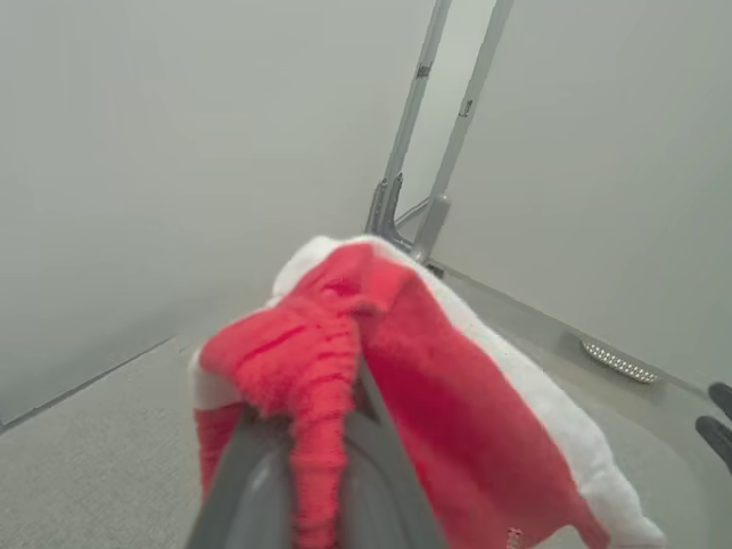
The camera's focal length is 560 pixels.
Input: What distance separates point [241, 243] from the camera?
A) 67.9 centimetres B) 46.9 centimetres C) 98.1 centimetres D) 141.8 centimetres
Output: C
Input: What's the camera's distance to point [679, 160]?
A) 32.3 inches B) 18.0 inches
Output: A
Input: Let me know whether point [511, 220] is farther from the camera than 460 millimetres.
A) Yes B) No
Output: A
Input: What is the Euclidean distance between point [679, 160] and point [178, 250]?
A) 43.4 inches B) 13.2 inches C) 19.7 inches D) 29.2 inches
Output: D
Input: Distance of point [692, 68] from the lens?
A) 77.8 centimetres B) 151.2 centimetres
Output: A
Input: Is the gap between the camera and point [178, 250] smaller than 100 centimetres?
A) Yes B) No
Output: A
